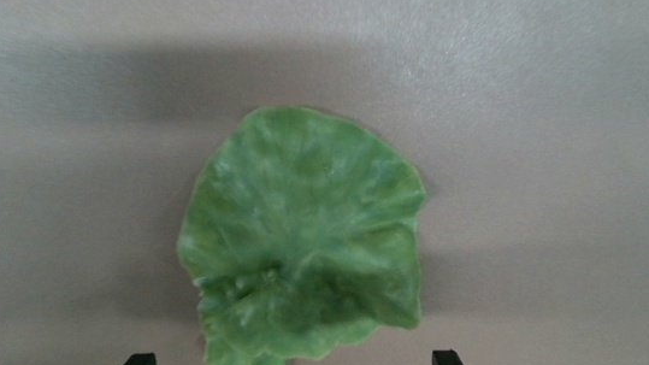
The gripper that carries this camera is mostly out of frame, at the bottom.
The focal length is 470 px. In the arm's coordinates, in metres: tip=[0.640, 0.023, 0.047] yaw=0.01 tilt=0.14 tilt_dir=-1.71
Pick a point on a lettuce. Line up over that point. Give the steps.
Lettuce: pixel (300, 259)
Where the gripper would land: (303, 296)
Gap right in the picture ≈ -0.002 m
Gap up in the picture ≈ 0.016 m
Picture right, in the arm's axes = (cos(yaw), sin(yaw)) = (cos(0.01), sin(0.01)) = (1.000, 0.010)
Picture up, in the arm's axes = (-sin(yaw), cos(yaw)) = (-0.010, 1.000)
Move = gap right * picture right + gap up * picture up = -0.002 * (1.000, 0.010) + 0.016 * (-0.010, 1.000) = (-0.002, 0.016) m
New position = tip + move = (0.640, 0.023) + (-0.002, 0.016) = (0.638, 0.039) m
Length of the move = sqrt((-0.002)^2 + 0.016^2) = 0.016 m
Lined up already (within 0.02 m)? 0.016 < 0.02, so yes
